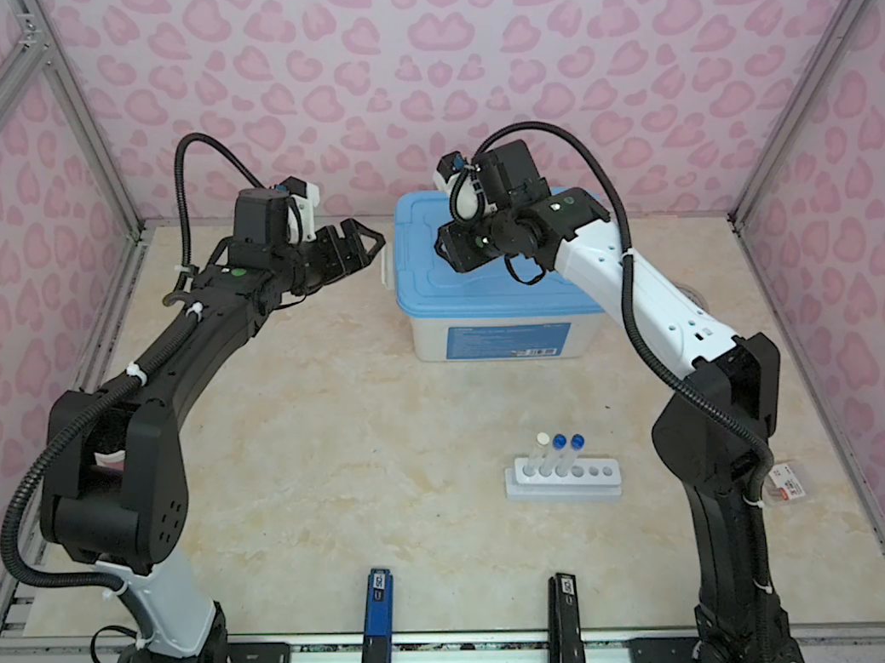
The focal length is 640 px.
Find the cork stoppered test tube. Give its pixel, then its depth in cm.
(543, 439), 76.9 cm
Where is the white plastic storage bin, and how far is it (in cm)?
(549, 337), 95.6 cm
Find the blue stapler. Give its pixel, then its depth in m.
(377, 638), 0.763 m
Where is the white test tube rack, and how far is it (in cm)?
(589, 478), 85.8 cm
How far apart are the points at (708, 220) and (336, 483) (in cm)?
86.6
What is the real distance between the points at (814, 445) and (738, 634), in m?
0.415
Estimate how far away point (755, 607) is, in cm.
61.6
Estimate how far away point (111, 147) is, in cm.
113.0
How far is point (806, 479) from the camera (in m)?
0.880
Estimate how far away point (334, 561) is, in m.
0.836
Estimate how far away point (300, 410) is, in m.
0.983
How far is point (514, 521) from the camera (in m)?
0.868
